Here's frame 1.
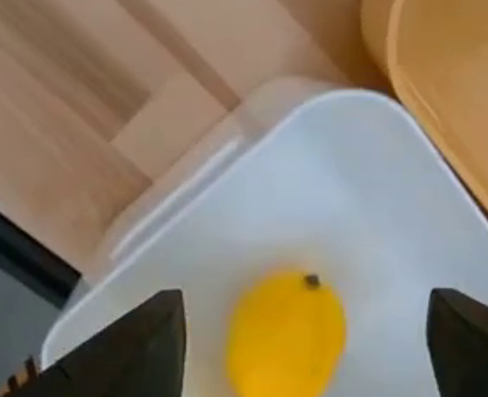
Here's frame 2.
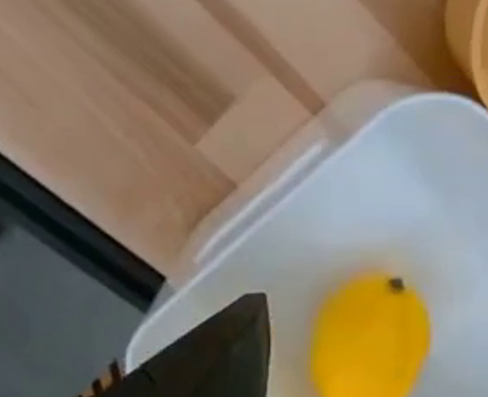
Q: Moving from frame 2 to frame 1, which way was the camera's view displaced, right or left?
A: Right
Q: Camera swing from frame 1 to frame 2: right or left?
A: Left
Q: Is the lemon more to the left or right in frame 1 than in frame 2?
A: Left
